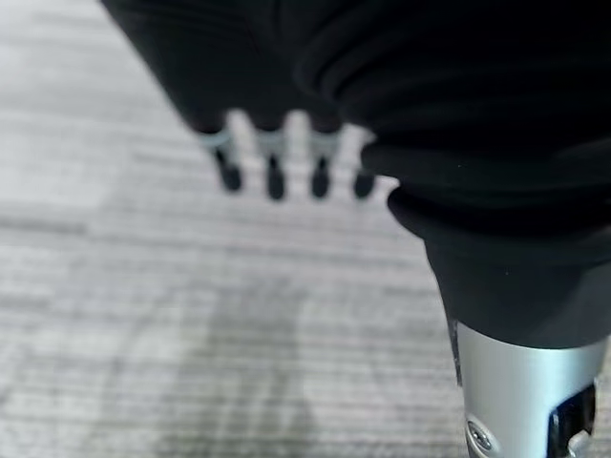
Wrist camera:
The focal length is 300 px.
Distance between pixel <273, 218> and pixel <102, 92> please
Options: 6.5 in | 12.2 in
12.2 in
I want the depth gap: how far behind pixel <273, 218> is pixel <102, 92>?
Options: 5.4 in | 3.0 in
3.0 in
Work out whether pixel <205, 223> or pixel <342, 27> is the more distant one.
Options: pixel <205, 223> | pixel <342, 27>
pixel <205, 223>
